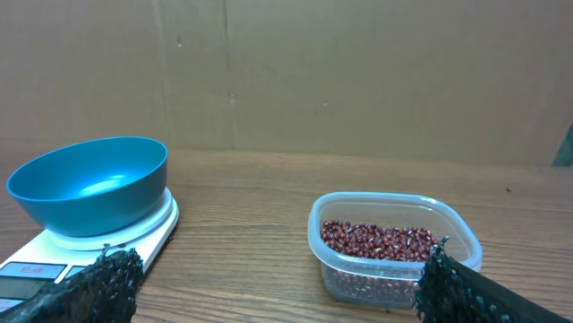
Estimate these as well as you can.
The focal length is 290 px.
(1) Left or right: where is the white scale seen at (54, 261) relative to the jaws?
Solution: left
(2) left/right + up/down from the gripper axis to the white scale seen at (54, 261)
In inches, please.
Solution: left 9.9; down 6.3
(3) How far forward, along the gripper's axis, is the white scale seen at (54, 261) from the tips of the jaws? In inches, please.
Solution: 6.5
